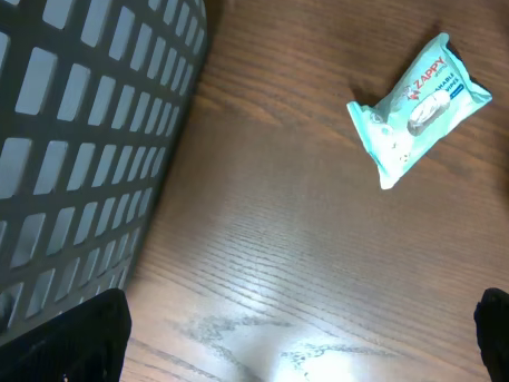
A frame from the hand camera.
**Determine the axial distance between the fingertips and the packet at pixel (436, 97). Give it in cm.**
About 22.8 cm

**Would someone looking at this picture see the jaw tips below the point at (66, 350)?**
No

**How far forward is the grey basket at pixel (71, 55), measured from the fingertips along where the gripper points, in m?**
About 0.095 m

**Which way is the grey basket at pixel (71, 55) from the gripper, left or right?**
Left

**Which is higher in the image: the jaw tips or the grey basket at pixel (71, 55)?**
The grey basket at pixel (71, 55)

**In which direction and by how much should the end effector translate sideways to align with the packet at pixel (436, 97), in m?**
Right 0.112 m

